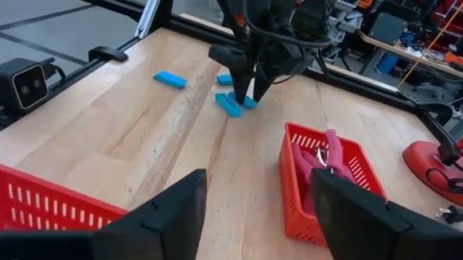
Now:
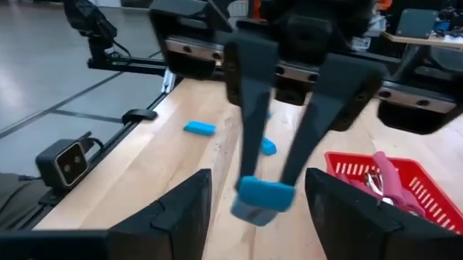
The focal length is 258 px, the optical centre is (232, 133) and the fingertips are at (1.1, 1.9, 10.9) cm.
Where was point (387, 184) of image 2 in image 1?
[331, 158]
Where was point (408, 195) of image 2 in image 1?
[346, 169]
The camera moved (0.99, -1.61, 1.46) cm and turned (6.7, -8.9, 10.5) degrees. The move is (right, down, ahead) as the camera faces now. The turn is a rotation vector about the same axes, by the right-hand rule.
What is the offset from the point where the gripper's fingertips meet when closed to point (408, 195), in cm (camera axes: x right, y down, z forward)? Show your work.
Same point in image 1: (346, 169)
Lens distortion: small
Corrected for the turn = (346, 169) rotated by (-6.7, 8.9, -10.5) degrees = (409, 177)
Parallax in y = 177 - 195 = -18 px
Pixels from centre = 177 - 133 = 44 px
Depth = (focal length · move down - pixels from centre · move ahead) / parallax = (258 · (-1.61) - 44 · 1.46) / (-18) = (-415.38 - 64.24) / (-18) = -479.62 / (-18) = 26.6 cm
Right of the camera ≈ 18.3 cm
Down from the camera ≈ 6.4 cm
Offset = (right, down, depth) - fingertips = (18.3, 6.4, 26.6) - (1.1, 1.9, 10.9) = (17.2, 4.5, 15.7) cm
Would the fingertips close on that exact spot? no
